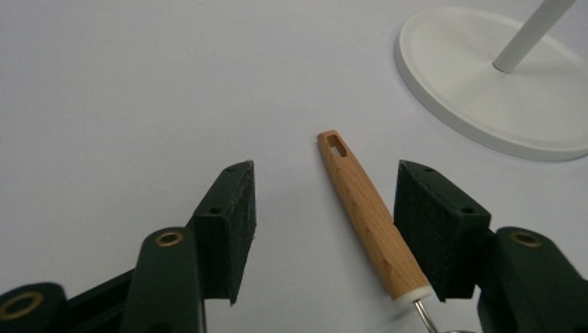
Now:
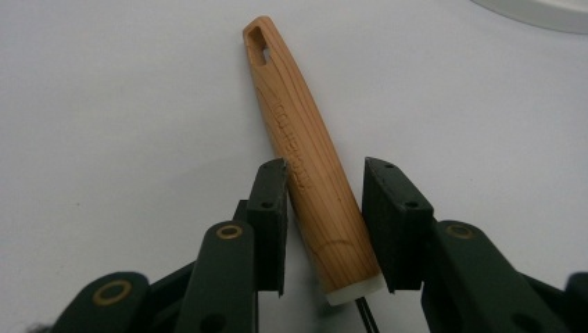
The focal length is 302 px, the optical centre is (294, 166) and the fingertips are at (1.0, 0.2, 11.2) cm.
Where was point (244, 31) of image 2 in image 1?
[321, 135]
